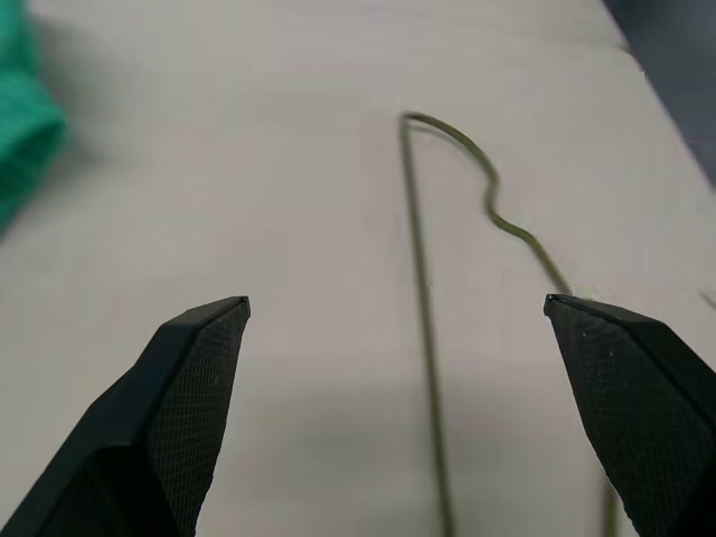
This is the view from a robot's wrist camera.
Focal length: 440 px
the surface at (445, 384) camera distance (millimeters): 170
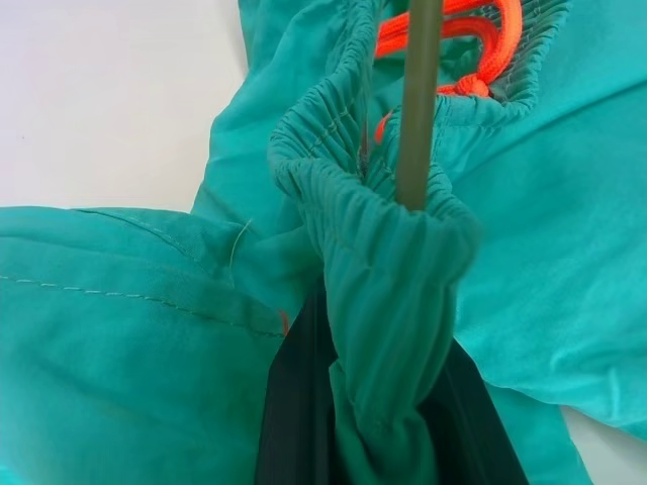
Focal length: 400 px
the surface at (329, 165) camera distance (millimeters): 66
